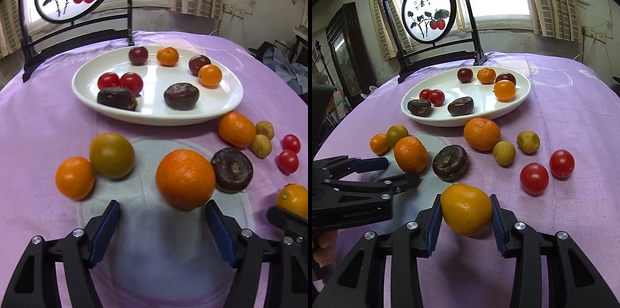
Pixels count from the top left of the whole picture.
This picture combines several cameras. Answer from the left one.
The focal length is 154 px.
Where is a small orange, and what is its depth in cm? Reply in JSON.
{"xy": [74, 178], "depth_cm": 10.4}
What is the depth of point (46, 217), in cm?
10.6
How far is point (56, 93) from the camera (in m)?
0.204
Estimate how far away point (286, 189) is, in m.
0.094
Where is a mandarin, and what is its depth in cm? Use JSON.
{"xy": [237, 129], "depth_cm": 13.9}
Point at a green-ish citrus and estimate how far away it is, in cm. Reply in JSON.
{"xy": [112, 155], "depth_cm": 11.2}
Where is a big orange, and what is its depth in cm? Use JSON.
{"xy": [185, 179], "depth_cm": 9.7}
